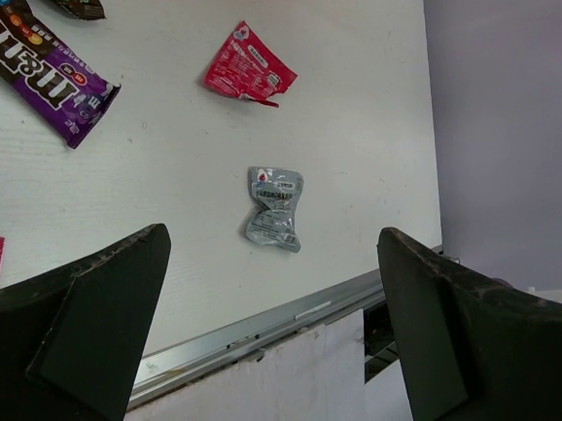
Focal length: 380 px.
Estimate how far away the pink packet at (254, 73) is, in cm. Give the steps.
Real span ≈ 8.9 cm
Edge pixels: (219, 50), (284, 92)
Apparent span = √((284 − 219)² + (92 − 50)²) = 77 px
Depth = focal length × real span / apparent span = 380 × 8.9 / 77 = 43.9 cm
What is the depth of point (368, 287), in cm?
59.8
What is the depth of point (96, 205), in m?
0.309
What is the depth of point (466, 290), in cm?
8.3
